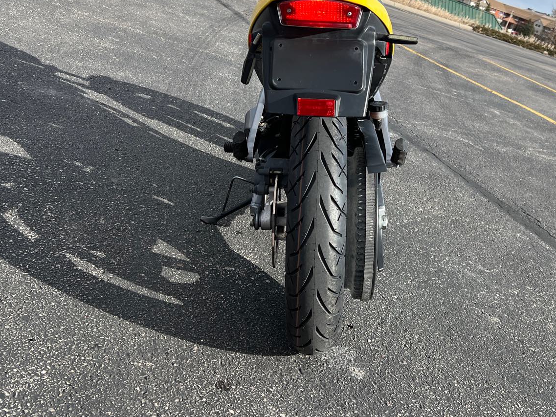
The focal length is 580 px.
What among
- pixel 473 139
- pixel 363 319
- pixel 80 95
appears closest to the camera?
pixel 363 319

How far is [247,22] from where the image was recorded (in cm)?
990

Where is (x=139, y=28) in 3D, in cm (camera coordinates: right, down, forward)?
(-183, -241, 782)

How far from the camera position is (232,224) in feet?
12.0

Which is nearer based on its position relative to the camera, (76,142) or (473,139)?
(76,142)

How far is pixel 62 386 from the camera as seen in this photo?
230 centimetres

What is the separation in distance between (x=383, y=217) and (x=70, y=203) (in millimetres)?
1824

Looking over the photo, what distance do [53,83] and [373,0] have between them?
3.64 metres

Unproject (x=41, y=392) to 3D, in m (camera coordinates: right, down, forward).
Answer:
(-0.83, 0.64, 2.26)

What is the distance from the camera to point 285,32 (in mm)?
2395

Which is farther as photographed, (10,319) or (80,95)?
(80,95)

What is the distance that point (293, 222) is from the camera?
228cm

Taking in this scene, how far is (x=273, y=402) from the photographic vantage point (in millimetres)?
2377

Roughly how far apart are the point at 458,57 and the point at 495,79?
2104 mm

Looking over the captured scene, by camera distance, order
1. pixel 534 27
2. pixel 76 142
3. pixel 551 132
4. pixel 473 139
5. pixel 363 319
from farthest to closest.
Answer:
pixel 534 27, pixel 551 132, pixel 473 139, pixel 76 142, pixel 363 319

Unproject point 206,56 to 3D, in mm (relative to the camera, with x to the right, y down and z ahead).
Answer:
(-902, -1931, 7386)

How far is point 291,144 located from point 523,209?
3206 millimetres

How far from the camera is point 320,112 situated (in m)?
2.38

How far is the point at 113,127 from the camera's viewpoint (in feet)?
15.3

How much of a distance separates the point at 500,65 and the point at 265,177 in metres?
13.2

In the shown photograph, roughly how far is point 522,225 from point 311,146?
286 centimetres

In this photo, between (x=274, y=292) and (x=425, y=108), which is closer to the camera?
(x=274, y=292)

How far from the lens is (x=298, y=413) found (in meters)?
2.34
